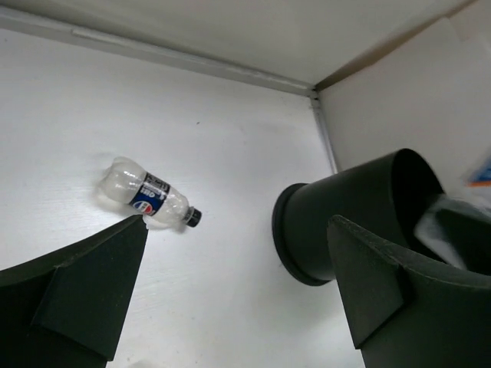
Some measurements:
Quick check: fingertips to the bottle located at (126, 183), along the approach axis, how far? 18.4 cm from the fingertips.
